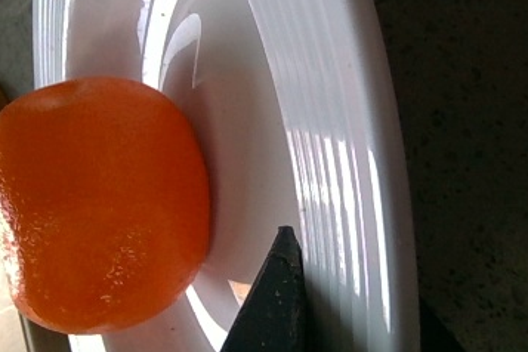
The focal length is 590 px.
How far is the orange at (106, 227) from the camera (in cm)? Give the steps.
Real span ≈ 6.3 cm
Edges: (70, 80), (131, 324)
Apparent span = √((131 − 70)² + (324 − 80)²) = 252 px
Depth = focal length × real span / apparent span = 590 × 6.3 / 252 = 14.8 cm
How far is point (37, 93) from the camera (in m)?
0.15
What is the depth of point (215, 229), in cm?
16.2
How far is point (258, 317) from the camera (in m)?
0.08
